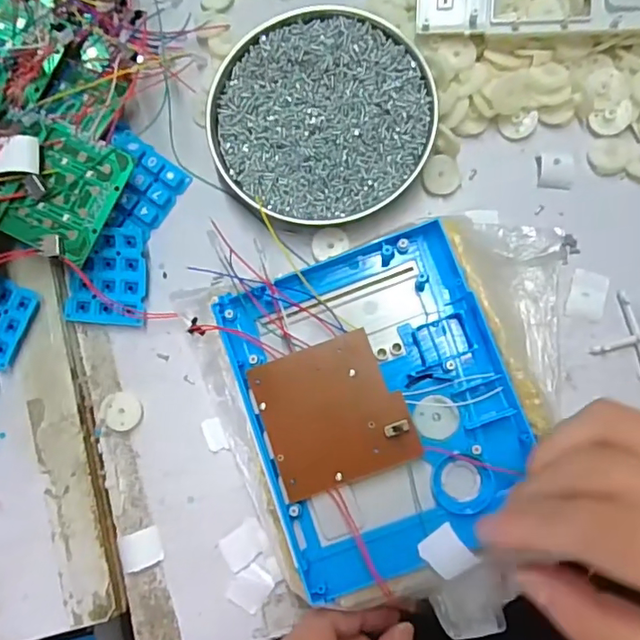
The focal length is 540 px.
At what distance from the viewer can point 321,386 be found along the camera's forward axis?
0.941 feet

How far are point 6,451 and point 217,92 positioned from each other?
0.839 ft

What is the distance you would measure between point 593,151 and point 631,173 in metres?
0.026

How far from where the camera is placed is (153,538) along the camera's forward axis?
0.323 metres

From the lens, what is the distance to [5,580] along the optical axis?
1.049 feet

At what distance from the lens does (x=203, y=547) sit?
31.8cm

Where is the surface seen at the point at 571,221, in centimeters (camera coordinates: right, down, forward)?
(15.3, -6.0, 32.4)

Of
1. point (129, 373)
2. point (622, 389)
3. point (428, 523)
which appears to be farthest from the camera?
point (129, 373)

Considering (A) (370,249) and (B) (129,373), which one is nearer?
(A) (370,249)

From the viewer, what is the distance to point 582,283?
0.318 m

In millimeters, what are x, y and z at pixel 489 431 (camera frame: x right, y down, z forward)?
(88, 58, 278)

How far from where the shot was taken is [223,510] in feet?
1.056

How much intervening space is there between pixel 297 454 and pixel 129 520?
0.121m

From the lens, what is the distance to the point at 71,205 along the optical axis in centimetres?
31.8

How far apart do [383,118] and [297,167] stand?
0.199 feet

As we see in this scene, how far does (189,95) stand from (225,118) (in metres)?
0.041

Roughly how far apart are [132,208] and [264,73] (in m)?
0.119

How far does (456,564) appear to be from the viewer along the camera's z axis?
0.853 ft

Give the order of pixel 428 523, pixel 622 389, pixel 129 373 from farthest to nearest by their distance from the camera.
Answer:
pixel 129 373, pixel 622 389, pixel 428 523

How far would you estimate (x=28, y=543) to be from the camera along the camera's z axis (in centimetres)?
31.9

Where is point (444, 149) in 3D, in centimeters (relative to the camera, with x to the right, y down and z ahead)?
(7.6, -10.4, 32.8)

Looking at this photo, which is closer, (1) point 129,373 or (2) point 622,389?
(2) point 622,389
